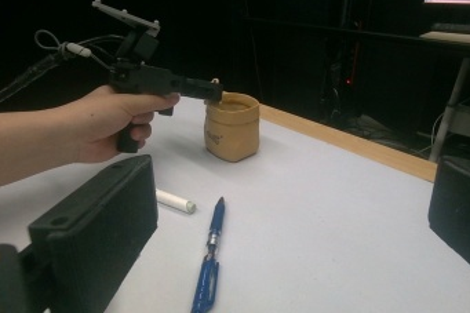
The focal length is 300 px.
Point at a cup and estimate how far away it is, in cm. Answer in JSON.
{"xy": [232, 122], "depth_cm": 39.5}
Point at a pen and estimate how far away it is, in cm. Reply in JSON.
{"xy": [204, 294], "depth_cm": 23.2}
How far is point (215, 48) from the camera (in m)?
1.403
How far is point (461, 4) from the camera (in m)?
1.276
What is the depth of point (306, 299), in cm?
23.9
